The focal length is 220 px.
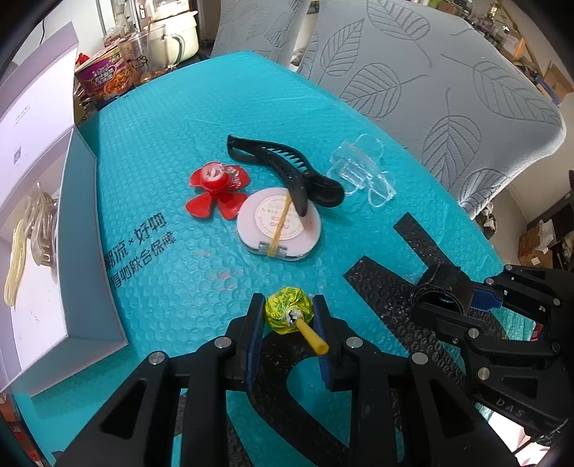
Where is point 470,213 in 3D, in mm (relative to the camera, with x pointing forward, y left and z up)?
(244, -280, 46)

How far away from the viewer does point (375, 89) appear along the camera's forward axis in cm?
25.8

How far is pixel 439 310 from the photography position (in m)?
0.10

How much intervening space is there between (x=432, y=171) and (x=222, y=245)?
0.30 metres

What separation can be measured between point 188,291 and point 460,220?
238mm

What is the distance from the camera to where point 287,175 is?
147mm

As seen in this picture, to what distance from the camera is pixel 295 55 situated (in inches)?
17.11

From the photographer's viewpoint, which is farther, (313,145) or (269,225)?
(313,145)

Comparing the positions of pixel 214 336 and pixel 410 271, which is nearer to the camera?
pixel 214 336

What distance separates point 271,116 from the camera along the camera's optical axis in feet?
0.65

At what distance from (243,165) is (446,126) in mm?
281

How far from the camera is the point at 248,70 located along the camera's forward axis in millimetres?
231

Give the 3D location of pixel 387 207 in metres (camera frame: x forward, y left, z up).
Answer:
(0.166, -0.084, 0.029)

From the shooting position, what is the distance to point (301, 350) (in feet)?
0.40

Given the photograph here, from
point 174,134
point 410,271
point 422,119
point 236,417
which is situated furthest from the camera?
point 422,119

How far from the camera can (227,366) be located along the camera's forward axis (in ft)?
0.23

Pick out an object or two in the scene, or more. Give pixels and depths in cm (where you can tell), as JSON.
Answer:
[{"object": "red propeller", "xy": [215, 194], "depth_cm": 15.1}, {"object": "black hair clip", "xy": [287, 169], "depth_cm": 14.5}, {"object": "teal bubble mat", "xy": [172, 186], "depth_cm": 16.1}, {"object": "round pink compact", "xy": [280, 226], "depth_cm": 13.7}, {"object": "lollipop", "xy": [287, 310], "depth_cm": 10.6}, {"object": "noodle bowl", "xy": [107, 75]}]

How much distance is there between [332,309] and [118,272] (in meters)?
0.16
